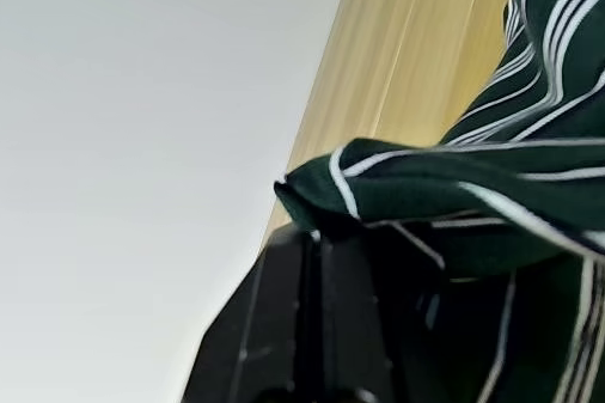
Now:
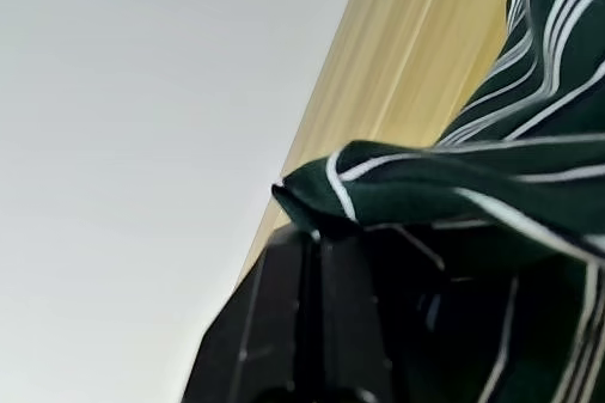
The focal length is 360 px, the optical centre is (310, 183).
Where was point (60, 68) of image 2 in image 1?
[24, 194]
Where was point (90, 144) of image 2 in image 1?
[52, 268]
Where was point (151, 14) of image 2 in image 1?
[120, 135]
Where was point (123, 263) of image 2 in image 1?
[86, 397]
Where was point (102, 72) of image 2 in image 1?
[68, 193]
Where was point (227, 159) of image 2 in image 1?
[200, 267]
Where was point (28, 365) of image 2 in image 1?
out of view
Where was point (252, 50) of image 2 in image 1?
[221, 158]
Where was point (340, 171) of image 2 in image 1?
on the gripper
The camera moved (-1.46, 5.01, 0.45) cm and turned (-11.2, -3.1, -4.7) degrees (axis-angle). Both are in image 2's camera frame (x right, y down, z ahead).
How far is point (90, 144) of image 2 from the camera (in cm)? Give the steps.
Match in image 1: (52, 268)
Lens distortion: small
Without the rotation = (52, 268) rotated by (11.2, 3.1, 4.7) degrees = (82, 175)
Parallax in y = 175 − 144 = 31 px
Pixels from centre = 175 − 183 = -8 px
Depth = (focal length × move down − pixels from centre × move ahead) / parallax = (360 × 5.01 − (-8) × 0.45) / 31 = (1803.6 − (-3.6)) / 31 = 1807.2 / 31 = 58.3 cm
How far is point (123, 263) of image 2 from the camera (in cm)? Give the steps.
Match in image 1: (86, 397)
Lens distortion: small
Without the rotation = (86, 397) rotated by (11.2, 3.1, 4.7) degrees = (117, 290)
Parallax in y = 290 − 263 = 27 px
Pixels from centre = 290 − 183 = 107 px
Depth = (focal length × move down − pixels from centre × move ahead) / parallax = (360 × 5.01 − 107 × 0.45) / 27 = (1803.6 − 48.15) / 27 = 1755.45 / 27 = 65.0 cm
